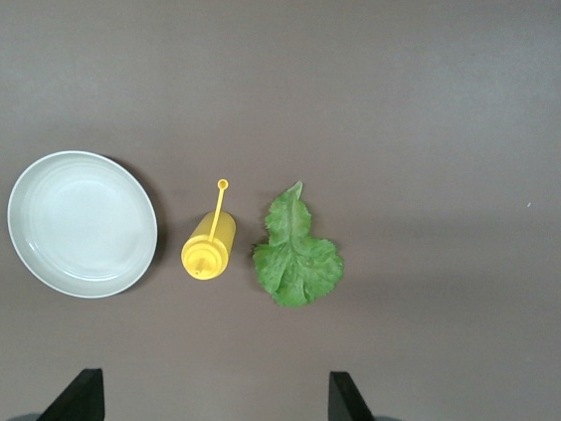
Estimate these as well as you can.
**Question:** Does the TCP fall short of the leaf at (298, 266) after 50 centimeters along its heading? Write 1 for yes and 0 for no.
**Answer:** 0

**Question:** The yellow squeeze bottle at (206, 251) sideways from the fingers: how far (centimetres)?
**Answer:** 2.5 centimeters to the left to line up with the yellow squeeze bottle at (206, 251).

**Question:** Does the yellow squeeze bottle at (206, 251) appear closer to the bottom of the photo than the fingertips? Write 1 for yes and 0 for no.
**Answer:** 0.

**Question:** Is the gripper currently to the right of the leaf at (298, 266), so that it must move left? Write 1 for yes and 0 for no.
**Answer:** 0

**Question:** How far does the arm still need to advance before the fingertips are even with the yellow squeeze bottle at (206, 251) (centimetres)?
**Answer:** Estimated 21.8 centimeters.

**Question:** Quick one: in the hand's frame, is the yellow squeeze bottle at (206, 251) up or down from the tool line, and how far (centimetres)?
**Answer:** The yellow squeeze bottle at (206, 251) is 2.4 centimeters up.

